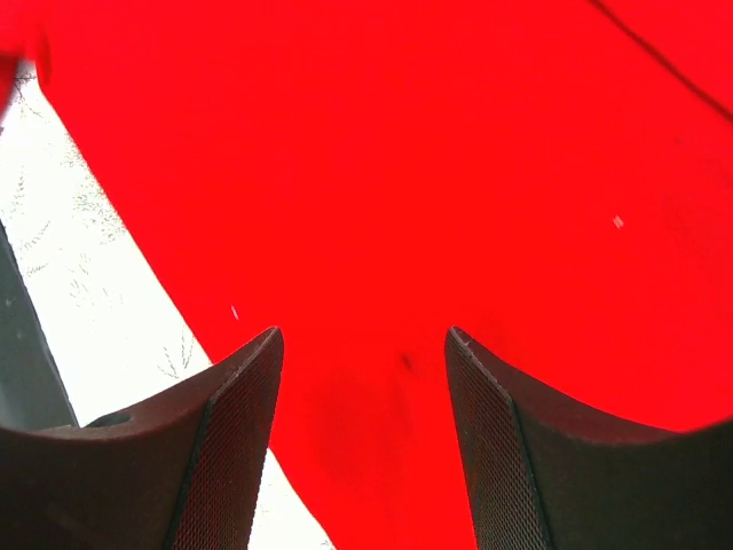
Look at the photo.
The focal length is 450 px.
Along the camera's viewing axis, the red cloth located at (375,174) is 22.2cm out.
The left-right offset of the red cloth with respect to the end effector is 0.5cm right.
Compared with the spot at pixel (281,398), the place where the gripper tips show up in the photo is higher.
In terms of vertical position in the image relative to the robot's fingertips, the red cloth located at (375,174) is further up.
